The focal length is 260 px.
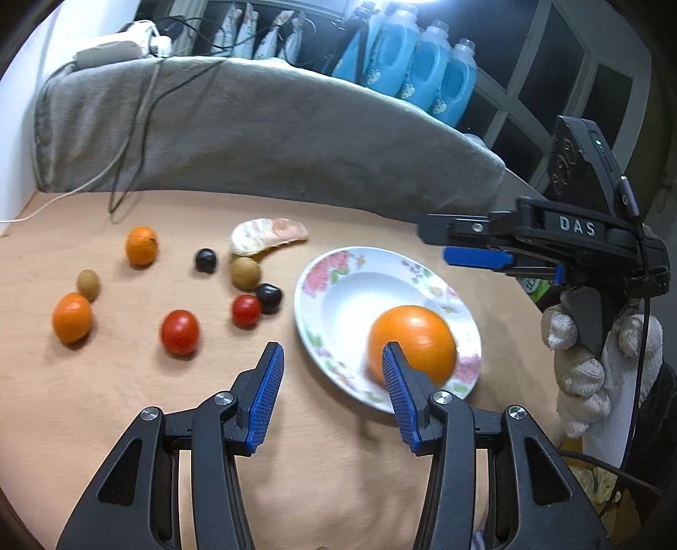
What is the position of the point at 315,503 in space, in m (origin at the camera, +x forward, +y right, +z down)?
(0.114, -0.011, 0.132)

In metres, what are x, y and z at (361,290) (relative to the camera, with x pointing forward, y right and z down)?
(0.261, 0.028, 0.009)

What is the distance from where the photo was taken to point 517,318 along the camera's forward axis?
0.329 m

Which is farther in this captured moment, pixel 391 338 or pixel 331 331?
pixel 331 331

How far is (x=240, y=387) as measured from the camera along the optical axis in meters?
0.085

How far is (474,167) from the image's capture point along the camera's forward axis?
1.268 ft

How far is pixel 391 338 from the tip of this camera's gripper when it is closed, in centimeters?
5.0

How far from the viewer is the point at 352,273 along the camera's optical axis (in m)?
0.261

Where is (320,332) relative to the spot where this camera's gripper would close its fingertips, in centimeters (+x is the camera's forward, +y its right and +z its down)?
(6.5, -1.0, 0.4)

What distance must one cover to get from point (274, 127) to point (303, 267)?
185mm

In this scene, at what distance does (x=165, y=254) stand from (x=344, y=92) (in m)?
0.284

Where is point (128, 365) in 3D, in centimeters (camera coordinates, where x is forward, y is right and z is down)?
(13.5, -14.5, 5.9)

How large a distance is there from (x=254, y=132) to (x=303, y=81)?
89mm

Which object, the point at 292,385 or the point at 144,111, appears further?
the point at 144,111

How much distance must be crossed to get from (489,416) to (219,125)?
1.191ft

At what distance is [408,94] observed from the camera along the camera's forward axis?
0.499 metres

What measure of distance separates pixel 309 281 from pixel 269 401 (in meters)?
0.139

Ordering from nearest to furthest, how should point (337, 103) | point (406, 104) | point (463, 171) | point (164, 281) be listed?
1. point (164, 281)
2. point (337, 103)
3. point (406, 104)
4. point (463, 171)

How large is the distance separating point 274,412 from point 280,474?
43mm

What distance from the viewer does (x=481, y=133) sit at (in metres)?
1.134

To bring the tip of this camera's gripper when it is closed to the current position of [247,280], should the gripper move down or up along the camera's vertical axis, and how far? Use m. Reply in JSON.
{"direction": "up", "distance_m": 0.036}

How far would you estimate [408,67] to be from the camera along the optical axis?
0.444 meters

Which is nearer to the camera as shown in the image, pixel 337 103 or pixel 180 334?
pixel 180 334

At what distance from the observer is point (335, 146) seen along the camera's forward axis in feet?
1.058

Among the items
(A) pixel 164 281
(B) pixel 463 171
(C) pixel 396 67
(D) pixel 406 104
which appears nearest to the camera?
(A) pixel 164 281

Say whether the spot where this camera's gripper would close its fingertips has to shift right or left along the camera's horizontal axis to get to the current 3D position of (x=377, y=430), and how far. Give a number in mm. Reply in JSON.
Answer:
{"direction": "right", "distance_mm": 31}

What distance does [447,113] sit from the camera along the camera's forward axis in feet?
1.739
